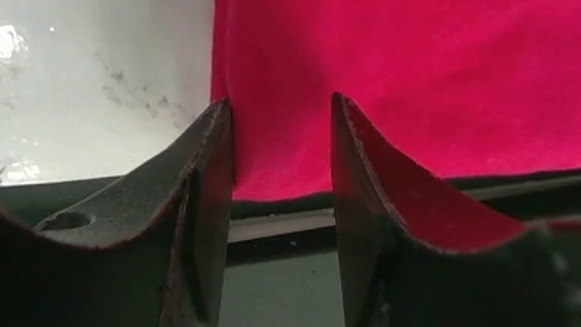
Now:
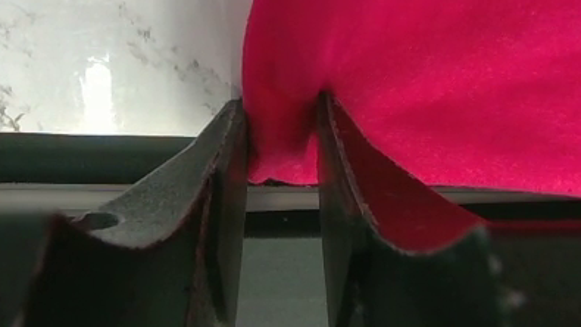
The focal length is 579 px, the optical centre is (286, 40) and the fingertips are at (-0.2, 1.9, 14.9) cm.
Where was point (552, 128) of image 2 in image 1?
[478, 111]
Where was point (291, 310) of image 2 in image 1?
out of view
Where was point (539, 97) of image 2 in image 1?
[463, 85]
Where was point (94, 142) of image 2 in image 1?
[73, 187]
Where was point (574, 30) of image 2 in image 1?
[481, 21]
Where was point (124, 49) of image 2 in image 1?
[100, 93]
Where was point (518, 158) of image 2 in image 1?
[453, 142]
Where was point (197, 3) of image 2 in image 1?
[162, 44]
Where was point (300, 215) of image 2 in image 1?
[280, 240]
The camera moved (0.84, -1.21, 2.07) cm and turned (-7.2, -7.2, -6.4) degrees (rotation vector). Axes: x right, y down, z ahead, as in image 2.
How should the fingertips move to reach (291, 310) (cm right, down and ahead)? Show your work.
Same point in image 1: out of view, so can't triangulate
Depth by eye ≈ 20.2 cm
Right of the camera = (x - centre x) × depth / focal length = (291 - 286) × 20.2 / 579 = 0.2 cm
Down from the camera = (y - centre y) × depth / focal length = (310 - 40) × 20.2 / 579 = 9.4 cm
Offset = (right, down, depth) - fingertips = (0.2, 9.4, 20.2) - (-0.2, 1.9, 14.9) = (0.4, 7.5, 5.3) cm
If I closed now, would that point be between the fingertips? no
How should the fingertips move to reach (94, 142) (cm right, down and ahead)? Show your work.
Same point in image 1: (73, 187)
Lens distortion: small
Corrected for the turn = (73, 187) rotated by (7.2, 7.2, 6.4) degrees = (146, 88)
Shift in y = 88 - 142 = -54 px
Pixels from centre = 88 - 40 = 48 px
Depth = (focal length × move down - pixels from centre × move ahead) / shift = (579 × (-1.21) - 48 × 2.07) / (-54) = (-700.59 - 99.36) / (-54) = -799.95 / (-54) = 14.8 cm
Right of the camera = (x - centre x) × depth / focal length = (94 - 286) × 14.8 / 579 = -4.9 cm
Down from the camera = (y - centre y) × depth / focal length = (142 - 40) × 14.8 / 579 = 2.6 cm
Offset = (right, down, depth) - fingertips = (-4.9, 2.6, 14.8) - (-0.2, 1.9, 14.9) = (-4.7, 0.7, -0.1) cm
If I closed now, would that point be between the fingertips? maybe
